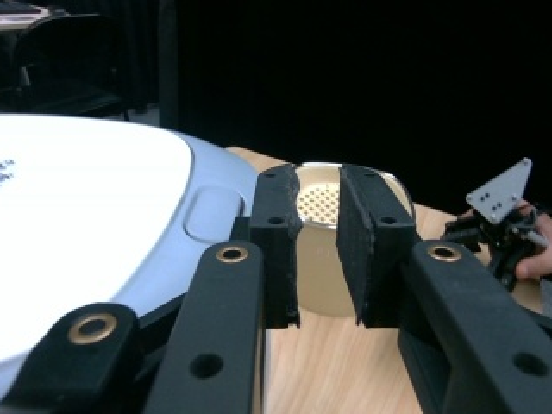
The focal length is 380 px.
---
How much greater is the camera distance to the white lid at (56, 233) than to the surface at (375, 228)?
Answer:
Approx. 5.7 cm.
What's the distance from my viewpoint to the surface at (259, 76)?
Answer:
Approx. 134.3 cm.
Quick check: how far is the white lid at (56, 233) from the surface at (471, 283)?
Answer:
Approx. 13.8 cm.
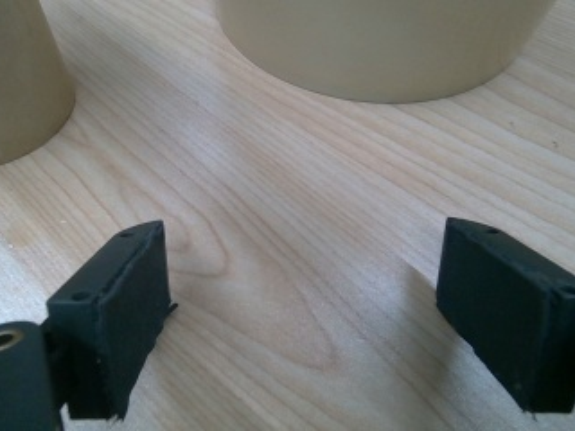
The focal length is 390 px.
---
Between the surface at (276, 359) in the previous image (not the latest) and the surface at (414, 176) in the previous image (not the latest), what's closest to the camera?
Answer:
The surface at (276, 359) in the previous image (not the latest).
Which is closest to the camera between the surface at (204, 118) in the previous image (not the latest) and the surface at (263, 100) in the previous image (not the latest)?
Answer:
The surface at (263, 100) in the previous image (not the latest).
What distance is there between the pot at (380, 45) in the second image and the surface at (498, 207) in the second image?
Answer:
Approx. 6.1 cm.
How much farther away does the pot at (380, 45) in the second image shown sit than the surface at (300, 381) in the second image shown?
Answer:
Approx. 2.6 cm.
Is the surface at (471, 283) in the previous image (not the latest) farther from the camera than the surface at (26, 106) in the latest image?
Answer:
Nope.
